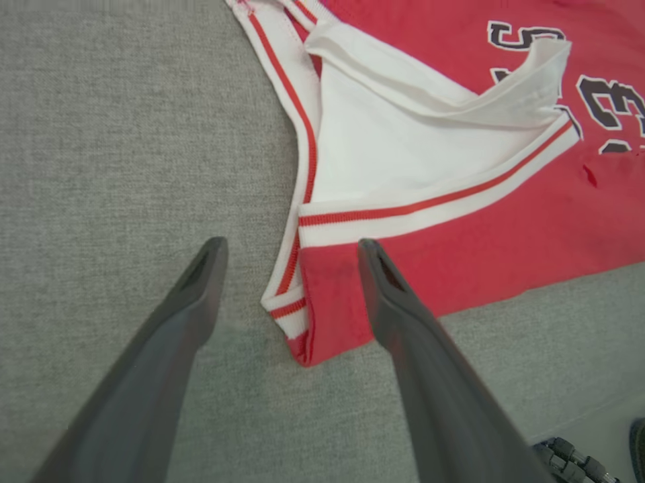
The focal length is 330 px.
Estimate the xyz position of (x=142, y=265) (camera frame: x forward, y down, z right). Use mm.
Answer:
(110, 9, -64)

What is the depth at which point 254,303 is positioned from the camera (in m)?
0.124

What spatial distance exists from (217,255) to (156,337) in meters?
0.031

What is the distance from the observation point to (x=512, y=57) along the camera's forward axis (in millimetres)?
201

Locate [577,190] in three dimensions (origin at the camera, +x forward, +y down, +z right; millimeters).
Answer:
(197, -29, 143)

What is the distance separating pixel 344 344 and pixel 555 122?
0.548 ft

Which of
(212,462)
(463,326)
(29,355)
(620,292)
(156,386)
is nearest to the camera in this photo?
(156,386)

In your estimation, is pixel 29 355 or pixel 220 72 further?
pixel 220 72

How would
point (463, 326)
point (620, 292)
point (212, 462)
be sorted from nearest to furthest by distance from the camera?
1. point (212, 462)
2. point (463, 326)
3. point (620, 292)

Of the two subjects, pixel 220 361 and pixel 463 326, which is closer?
pixel 220 361

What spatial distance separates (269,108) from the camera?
13.7 cm

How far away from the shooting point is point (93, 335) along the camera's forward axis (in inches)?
4.03

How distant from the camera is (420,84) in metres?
0.154

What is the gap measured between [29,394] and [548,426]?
0.761 feet

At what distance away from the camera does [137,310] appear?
0.108 m

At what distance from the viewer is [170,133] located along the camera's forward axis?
12.0cm

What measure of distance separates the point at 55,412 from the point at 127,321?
3.6cm

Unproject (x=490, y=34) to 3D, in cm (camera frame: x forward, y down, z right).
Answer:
(19.8, -12.2, 9.9)

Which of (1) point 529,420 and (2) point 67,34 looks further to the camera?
(1) point 529,420

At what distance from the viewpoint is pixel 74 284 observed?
10.1 centimetres

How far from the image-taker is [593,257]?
7.82 inches

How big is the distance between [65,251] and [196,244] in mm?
44

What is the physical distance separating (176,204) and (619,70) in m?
0.318
